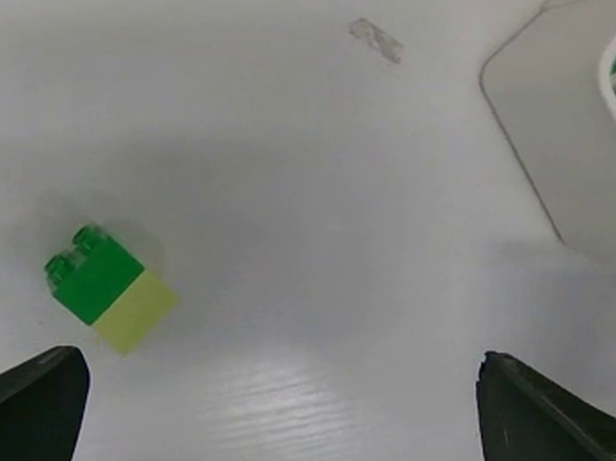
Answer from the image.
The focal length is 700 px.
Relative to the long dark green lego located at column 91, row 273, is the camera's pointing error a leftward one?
No
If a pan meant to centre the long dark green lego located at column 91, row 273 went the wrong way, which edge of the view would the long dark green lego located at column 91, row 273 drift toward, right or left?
Left
